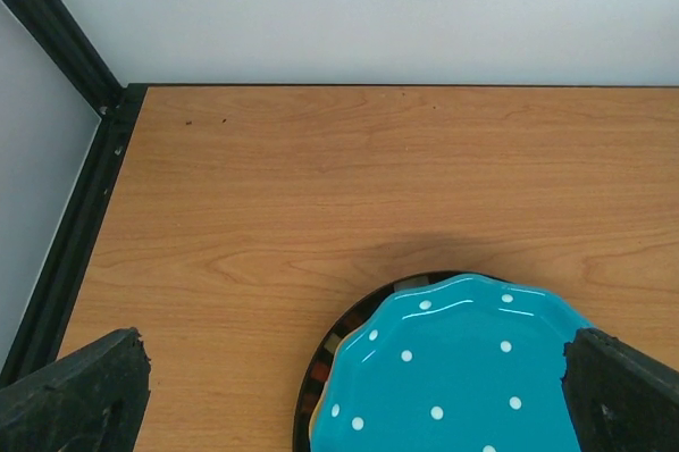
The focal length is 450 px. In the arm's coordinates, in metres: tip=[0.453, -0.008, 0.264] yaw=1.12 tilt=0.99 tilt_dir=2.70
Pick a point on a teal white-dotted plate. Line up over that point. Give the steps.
Teal white-dotted plate: at (447, 377)
Where the gripper would land: (363, 427)
Error right in the picture ≈ 0.052 m
Error up in the picture ≈ 0.028 m
Picture right, in the arm's axes = (cos(yaw), sin(yaw)) = (cos(1.12), sin(1.12)) = (0.436, 0.900)
Picture up, in the arm's axes = (-sin(yaw), cos(yaw)) = (-0.900, 0.436)
Move = error right · picture right + error up · picture up = 0.052 · (0.436, 0.900) + 0.028 · (-0.900, 0.436) = (-0.003, 0.059) m
New position = tip + move = (0.453, -0.008) + (-0.003, 0.059) = (0.450, 0.051) m
Distance to move = √((-0.003)² + 0.059²) = 0.059 m
Lined up already (within 0.02 m)? 0.059 ≥ 0.02, so no
